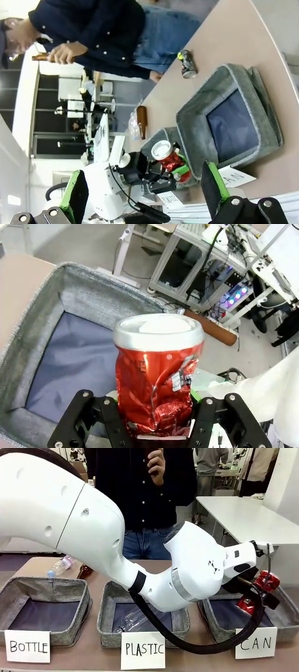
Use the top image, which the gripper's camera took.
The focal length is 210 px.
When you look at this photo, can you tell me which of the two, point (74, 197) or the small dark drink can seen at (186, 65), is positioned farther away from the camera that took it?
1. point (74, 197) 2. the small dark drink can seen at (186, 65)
2

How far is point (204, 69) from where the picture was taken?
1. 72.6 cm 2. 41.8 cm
1

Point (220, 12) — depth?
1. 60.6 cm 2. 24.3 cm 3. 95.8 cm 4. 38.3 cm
1

